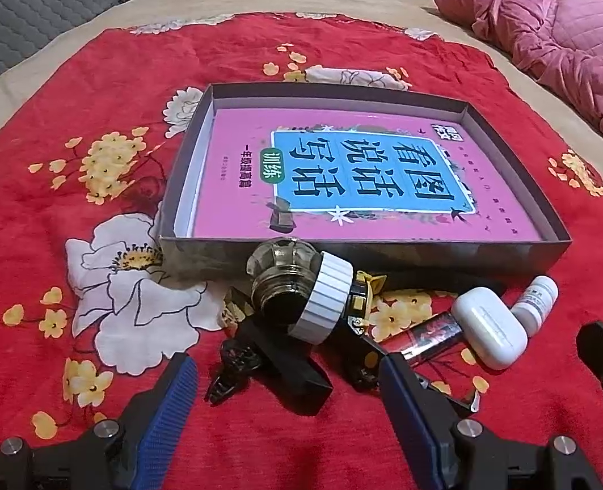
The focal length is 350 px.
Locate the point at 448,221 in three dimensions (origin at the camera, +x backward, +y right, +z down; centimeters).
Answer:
(-26.0, 11.7, -2.0)

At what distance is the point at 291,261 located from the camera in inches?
7.13

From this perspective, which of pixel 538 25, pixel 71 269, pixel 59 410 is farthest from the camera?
pixel 538 25

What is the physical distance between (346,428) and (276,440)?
3.7 cm

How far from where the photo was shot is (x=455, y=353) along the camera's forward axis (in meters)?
0.196

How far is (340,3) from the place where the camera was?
83.9 centimetres

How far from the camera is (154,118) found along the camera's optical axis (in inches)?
12.91

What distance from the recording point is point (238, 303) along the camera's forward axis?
0.201 metres

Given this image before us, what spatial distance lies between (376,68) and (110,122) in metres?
0.364

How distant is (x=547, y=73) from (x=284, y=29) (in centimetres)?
62.4

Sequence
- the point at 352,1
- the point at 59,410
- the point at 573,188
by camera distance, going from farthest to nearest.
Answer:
1. the point at 352,1
2. the point at 573,188
3. the point at 59,410

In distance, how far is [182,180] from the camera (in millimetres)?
247

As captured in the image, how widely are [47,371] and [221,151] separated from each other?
8.88 inches

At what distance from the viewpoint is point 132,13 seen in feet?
2.314

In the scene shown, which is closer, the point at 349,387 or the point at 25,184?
the point at 349,387

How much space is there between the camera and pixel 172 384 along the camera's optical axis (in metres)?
0.093

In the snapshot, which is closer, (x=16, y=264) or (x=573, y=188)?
(x=16, y=264)

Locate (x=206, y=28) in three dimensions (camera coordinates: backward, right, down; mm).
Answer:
(-539, -170, -406)

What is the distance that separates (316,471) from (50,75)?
0.672 m

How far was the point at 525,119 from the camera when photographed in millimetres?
445

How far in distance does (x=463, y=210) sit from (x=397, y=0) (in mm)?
1173

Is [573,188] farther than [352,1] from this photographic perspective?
No

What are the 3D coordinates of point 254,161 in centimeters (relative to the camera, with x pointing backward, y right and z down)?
(-29.0, -3.9, -7.1)
